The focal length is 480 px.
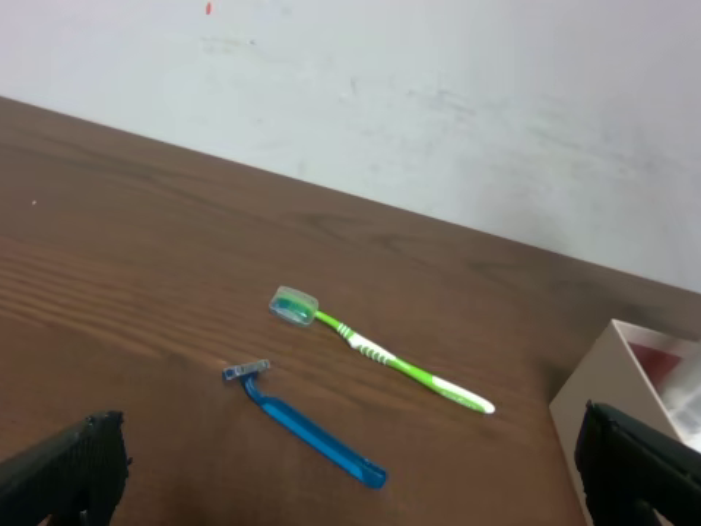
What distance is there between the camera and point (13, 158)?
0.464 meters

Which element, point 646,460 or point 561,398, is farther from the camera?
point 561,398

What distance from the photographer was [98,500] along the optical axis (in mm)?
83

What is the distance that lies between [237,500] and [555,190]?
0.522 meters

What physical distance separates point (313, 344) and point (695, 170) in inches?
20.63

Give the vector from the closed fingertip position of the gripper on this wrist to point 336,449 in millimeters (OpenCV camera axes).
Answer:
(-6, 77, 187)

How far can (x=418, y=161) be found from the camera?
58.9cm

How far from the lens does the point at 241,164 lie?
0.603m

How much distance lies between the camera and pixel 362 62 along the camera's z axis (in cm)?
53.3

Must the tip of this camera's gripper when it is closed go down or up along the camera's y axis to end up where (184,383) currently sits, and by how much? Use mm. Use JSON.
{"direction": "down", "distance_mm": 43}

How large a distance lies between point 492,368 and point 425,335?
2.44 inches

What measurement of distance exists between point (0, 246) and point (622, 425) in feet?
1.369

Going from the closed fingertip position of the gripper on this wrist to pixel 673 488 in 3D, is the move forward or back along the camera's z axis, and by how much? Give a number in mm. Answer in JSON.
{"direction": "back", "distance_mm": 27}

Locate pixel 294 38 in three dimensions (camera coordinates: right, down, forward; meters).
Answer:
(-0.062, -0.249, 0.524)

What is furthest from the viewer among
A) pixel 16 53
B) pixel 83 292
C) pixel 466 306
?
pixel 16 53

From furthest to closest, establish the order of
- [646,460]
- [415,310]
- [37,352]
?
[415,310], [37,352], [646,460]

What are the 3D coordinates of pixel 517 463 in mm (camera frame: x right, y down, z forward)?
(113, 136, 321)

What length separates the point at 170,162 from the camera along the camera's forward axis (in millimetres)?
550

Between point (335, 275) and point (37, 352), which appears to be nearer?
point (37, 352)

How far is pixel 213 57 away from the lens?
0.538 metres

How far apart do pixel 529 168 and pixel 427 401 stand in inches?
14.27

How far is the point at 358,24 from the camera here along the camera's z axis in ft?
1.682

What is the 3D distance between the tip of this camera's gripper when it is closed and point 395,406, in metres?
0.249

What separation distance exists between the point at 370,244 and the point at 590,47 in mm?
319

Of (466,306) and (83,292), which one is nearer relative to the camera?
(83,292)

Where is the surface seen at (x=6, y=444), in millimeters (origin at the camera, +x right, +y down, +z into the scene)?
(-175, 93, 236)

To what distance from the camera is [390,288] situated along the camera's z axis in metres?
0.457
